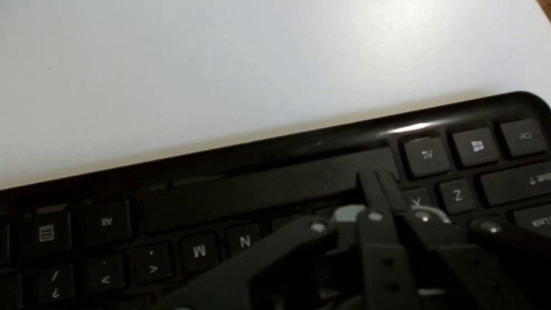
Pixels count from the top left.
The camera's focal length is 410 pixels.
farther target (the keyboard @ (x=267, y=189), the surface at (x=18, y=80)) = The surface at (x=18, y=80).
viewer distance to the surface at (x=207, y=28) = 21.3 centimeters.
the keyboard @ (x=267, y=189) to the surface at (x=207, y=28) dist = 9.3 centimeters.
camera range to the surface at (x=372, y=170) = 16.5 centimeters.
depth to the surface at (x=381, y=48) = 21.2 centimeters.
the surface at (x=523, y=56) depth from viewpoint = 21.1 centimeters.
